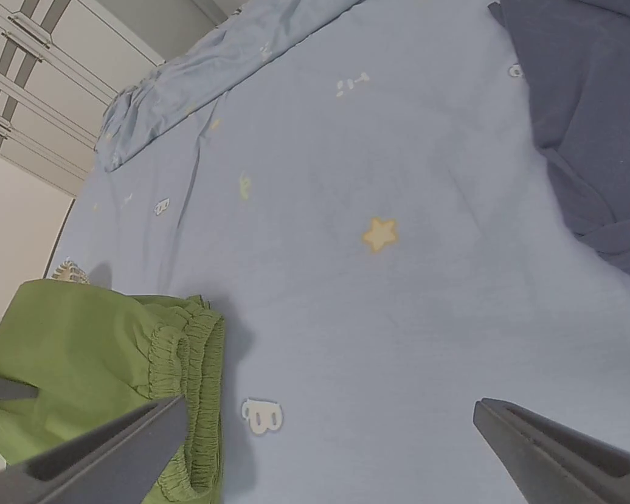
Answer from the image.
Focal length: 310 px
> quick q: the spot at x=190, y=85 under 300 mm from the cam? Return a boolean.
False
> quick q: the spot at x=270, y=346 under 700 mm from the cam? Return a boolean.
True
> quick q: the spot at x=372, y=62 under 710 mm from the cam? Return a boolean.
True
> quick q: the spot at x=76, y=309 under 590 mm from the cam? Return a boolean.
True
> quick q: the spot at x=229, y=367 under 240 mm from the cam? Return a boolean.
False
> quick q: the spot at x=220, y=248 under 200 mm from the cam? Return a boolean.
False
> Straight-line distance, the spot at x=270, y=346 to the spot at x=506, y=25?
Roughly 446 mm
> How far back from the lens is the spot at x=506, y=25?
Roughly 281 mm
